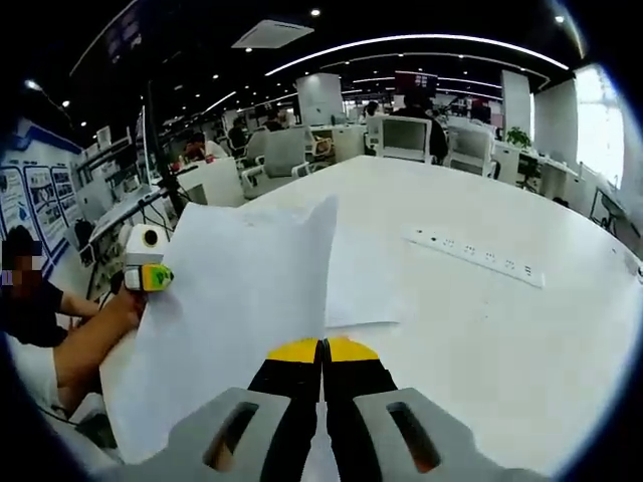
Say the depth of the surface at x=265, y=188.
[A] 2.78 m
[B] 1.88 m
B

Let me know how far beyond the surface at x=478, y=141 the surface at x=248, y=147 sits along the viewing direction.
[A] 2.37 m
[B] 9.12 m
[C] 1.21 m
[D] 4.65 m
C

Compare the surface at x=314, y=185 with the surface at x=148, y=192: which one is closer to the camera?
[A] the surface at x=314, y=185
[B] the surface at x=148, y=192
B

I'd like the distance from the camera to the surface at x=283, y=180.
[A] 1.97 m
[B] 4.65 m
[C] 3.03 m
A

